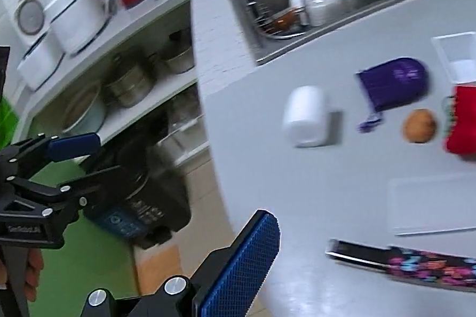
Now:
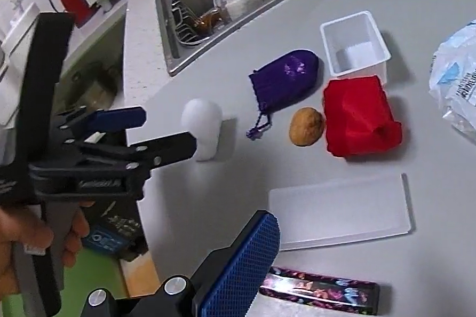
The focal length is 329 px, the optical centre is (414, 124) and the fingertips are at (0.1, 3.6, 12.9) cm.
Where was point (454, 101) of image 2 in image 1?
out of view
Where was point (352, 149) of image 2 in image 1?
out of view
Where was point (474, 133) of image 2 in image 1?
out of view
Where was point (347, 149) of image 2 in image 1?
[472, 147]
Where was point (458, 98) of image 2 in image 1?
out of view
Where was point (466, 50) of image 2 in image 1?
out of view
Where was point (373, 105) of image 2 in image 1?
out of view
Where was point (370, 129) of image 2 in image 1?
out of view
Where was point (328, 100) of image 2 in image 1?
[461, 101]
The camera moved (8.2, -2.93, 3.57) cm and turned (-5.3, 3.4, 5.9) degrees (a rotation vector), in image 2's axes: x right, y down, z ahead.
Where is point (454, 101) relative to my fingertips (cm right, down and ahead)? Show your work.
Match in image 1: out of view, so can't triangulate
Estimated depth ≈ 23.6 cm
Right of the camera = (x - centre x) * depth / focal length = (454 - 414) * 23.6 / 329 = 2.9 cm
Down from the camera = (y - centre y) * depth / focal length = (101 - 124) * 23.6 / 329 = -1.6 cm
From the fingertips = (right, down, depth) - fingertips = (2.9, -1.6, 23.6) - (0.1, 3.6, 12.9) = (2.8, -5.2, 10.7) cm
Between the fingers? no
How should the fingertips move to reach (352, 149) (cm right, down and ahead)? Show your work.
Match in image 1: out of view, so can't triangulate
Estimated depth ≈ 23.9 cm
Right of the camera = (x - centre x) * depth / focal length = (352 - 414) * 23.9 / 329 = -4.5 cm
Down from the camera = (y - centre y) * depth / focal length = (149 - 124) * 23.9 / 329 = 1.8 cm
From the fingertips = (right, down, depth) - fingertips = (-4.5, 1.8, 23.9) - (0.1, 3.6, 12.9) = (-4.6, -1.8, 11.0) cm
Between the fingers? no
